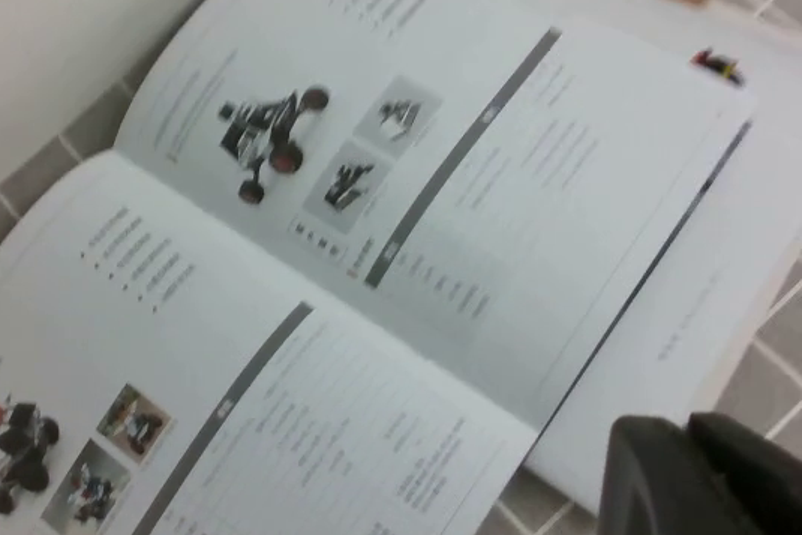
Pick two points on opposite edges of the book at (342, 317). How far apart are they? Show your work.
Actual span ≈ 28.5 cm
Edge pixels: (100, 155), (531, 444)
Span in the image = √((531 − 100)² + (444 − 155)²) = 519 px
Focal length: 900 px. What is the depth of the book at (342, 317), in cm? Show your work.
Distance from the camera = focal length × actual span ÷ span in the image = 900 × 28.5 ÷ 519 = 49.4 cm
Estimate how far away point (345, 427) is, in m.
0.433
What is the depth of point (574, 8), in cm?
51.1
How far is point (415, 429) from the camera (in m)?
0.430
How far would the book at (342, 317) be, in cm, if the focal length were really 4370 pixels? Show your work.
Distance from the camera = focal length × actual span ÷ span in the image = 4370 × 28.5 ÷ 519 = 240.0 cm
